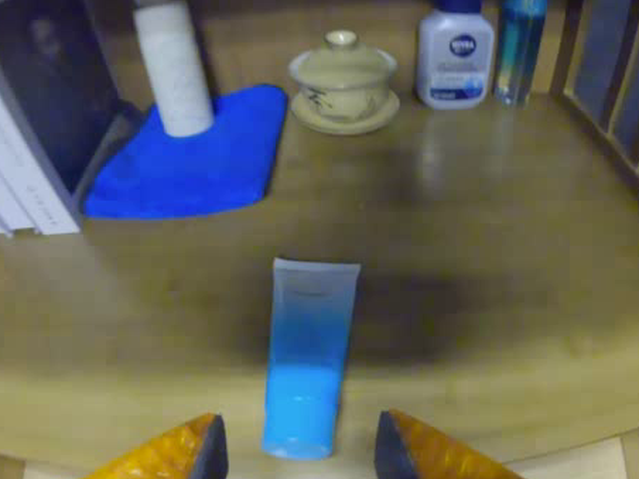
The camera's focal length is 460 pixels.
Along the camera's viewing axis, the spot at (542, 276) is 0.244 m out.
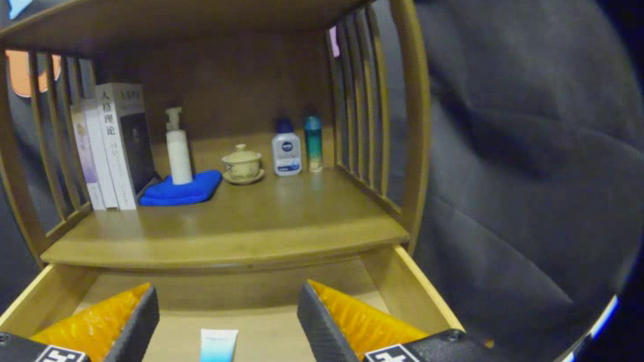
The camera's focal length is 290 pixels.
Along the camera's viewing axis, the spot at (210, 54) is 0.518 m out.
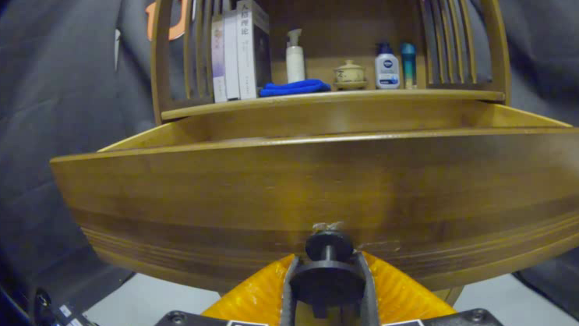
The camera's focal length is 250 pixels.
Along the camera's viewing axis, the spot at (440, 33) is 0.417 m out.
